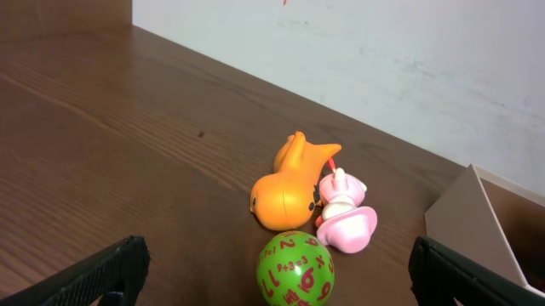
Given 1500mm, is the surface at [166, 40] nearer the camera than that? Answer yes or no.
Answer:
yes
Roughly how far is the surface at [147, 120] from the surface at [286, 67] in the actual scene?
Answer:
324mm
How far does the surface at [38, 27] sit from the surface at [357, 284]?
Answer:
650mm
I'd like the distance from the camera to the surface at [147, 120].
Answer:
398mm
